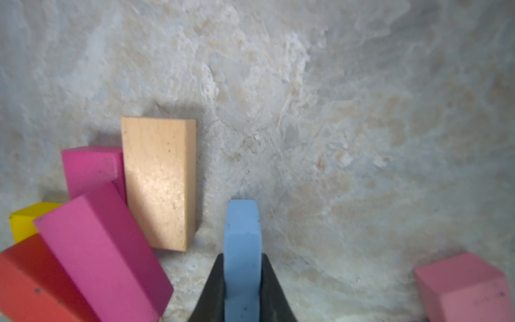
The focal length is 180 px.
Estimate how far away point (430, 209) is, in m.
0.09
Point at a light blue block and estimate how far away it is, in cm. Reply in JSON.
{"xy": [242, 231], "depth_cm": 7.0}
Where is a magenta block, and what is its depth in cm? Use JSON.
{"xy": [92, 234], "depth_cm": 7.4}
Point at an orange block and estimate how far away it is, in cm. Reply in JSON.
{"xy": [40, 295], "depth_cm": 8.2}
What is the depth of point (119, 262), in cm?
7.6
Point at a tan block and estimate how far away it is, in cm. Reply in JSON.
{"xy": [159, 141], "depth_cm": 8.1}
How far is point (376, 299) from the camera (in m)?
0.11
